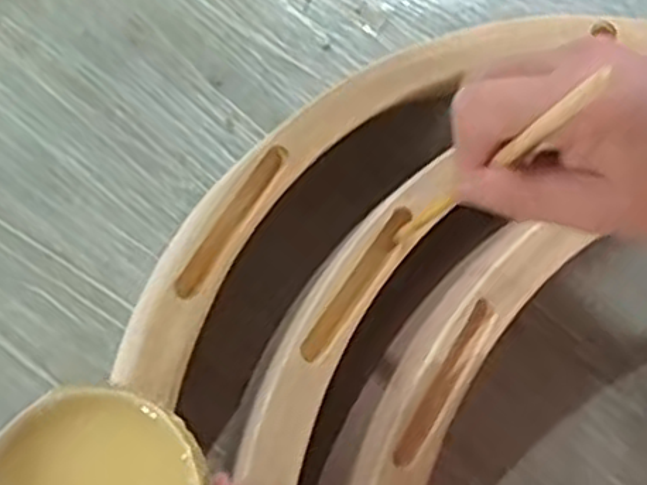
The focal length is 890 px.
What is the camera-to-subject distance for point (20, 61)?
1.860 ft

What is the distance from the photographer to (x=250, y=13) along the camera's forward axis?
1.886 ft

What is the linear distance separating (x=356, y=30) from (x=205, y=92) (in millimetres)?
105

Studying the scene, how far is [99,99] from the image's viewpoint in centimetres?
55.8

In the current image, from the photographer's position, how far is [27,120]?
0.556m

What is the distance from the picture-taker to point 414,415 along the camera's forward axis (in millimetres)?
415

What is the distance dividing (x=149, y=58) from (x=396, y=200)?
217 millimetres

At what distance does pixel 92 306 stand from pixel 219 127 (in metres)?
0.129

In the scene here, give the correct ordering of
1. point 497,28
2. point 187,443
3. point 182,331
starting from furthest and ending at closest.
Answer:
point 497,28, point 182,331, point 187,443

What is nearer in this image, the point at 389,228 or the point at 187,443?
the point at 187,443

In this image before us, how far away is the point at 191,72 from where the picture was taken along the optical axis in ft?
1.843

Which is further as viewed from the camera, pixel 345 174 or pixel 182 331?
pixel 345 174

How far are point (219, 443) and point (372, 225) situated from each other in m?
0.157

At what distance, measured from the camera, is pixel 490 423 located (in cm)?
49.8

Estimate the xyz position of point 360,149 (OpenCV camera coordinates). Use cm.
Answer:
(2.4, -5.9, 55.8)

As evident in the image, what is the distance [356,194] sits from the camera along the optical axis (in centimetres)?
55.7

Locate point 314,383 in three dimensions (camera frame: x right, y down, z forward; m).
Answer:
(-0.004, 0.065, 0.423)

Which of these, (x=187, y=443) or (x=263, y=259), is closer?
(x=187, y=443)

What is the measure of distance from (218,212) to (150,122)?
0.438 ft

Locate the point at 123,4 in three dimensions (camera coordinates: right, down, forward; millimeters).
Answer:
(-130, -155, 576)

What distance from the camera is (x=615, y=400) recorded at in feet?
1.650

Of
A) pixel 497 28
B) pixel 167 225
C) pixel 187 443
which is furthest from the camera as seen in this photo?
pixel 167 225

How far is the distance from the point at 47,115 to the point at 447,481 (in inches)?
12.63
